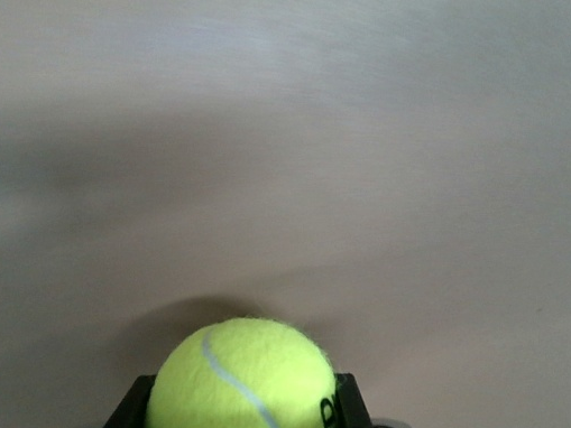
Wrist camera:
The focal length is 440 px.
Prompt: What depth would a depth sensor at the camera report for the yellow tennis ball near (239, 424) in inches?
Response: 4.4 in

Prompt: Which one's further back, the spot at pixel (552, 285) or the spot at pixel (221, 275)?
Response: the spot at pixel (552, 285)

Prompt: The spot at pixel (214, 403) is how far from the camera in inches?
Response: 4.5 in

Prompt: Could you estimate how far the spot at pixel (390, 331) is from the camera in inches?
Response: 7.5 in

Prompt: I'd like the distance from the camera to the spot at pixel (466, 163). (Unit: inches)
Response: 7.0 in

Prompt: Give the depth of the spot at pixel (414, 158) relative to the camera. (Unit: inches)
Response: 6.8 in

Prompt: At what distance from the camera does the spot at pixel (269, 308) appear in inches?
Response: 7.0 in

